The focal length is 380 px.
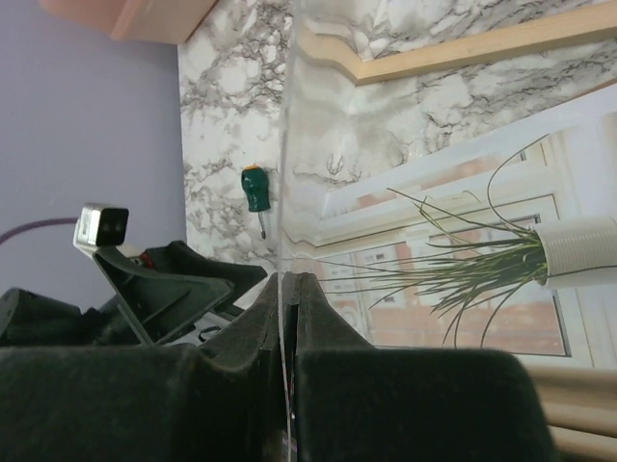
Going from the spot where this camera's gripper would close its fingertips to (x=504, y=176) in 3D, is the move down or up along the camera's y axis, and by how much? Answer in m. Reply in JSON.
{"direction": "up", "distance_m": 0.062}

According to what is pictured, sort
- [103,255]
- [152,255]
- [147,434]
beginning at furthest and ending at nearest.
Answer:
[152,255]
[103,255]
[147,434]

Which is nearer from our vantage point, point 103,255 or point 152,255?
point 103,255

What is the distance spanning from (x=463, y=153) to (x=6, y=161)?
673mm

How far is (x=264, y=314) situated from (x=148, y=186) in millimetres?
715

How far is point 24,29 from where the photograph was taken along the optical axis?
1.961ft

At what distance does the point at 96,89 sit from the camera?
0.667 m

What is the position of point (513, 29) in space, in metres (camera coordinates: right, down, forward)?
(0.145, -0.146, 0.268)

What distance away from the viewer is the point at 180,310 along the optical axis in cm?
32.2

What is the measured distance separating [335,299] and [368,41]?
0.271 metres

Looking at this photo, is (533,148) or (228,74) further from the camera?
(228,74)

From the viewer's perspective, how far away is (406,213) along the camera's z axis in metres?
0.347

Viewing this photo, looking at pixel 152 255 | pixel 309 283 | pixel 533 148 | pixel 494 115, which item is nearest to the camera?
pixel 309 283

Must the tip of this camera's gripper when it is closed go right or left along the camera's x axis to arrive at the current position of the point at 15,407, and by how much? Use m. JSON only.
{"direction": "left", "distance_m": 0.018}

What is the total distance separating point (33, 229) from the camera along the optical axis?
62.0 centimetres

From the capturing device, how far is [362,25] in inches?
14.58

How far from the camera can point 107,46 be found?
26.50 inches

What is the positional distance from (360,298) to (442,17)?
0.269 m

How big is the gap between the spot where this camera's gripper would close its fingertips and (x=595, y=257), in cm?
21.0

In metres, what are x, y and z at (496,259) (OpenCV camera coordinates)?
(0.142, 0.020, 0.288)

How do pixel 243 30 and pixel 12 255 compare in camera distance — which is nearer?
pixel 243 30

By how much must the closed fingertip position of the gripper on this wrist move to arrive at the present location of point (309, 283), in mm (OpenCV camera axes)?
(6, -3, -21)

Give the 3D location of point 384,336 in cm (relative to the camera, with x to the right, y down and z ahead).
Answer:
(7.3, 10.3, 37.7)

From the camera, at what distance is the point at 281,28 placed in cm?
46.6

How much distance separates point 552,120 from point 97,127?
0.698 metres

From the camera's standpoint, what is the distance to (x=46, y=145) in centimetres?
62.5
